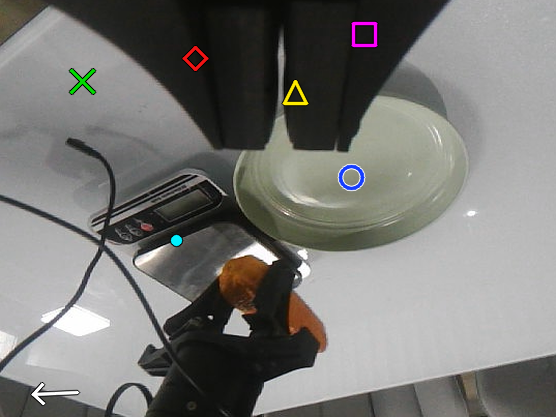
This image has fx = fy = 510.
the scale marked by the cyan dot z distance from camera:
49 cm
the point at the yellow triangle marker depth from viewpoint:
9 cm
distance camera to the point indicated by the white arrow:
110 cm
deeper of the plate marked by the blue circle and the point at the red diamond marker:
the plate marked by the blue circle
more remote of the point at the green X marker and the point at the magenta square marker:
the point at the green X marker
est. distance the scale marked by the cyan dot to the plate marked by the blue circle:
18 cm
